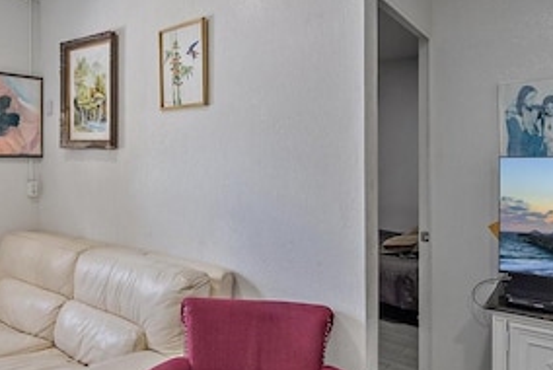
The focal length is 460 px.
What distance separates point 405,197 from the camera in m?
5.22

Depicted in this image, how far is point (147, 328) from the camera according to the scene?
2.01m

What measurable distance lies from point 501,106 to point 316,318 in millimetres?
1596

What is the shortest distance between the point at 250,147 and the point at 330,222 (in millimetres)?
530

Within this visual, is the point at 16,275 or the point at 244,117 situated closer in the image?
the point at 244,117

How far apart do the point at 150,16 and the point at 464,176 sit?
1.97 meters

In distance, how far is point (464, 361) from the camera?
8.93 feet

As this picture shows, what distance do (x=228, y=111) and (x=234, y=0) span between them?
20.9 inches

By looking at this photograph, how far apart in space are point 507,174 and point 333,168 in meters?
0.84

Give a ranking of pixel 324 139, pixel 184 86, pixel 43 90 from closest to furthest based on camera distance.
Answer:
1. pixel 324 139
2. pixel 184 86
3. pixel 43 90

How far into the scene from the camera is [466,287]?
2.70 m

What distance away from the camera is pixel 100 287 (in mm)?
2268

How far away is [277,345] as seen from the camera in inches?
66.6

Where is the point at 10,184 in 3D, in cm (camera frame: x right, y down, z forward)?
(-192, -1, 314)

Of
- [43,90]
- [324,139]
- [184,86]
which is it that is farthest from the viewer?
[43,90]

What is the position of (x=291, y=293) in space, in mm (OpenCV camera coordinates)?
(46, 474, 2082)

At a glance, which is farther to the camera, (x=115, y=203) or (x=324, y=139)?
(x=115, y=203)

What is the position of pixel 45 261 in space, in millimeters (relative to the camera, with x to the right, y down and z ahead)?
(-1373, 449, 2607)

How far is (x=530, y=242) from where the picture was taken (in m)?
2.15

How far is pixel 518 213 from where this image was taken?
85.6 inches

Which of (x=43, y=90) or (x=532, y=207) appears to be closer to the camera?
(x=532, y=207)

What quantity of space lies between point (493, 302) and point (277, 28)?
1536 mm

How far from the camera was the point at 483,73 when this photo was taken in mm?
2612
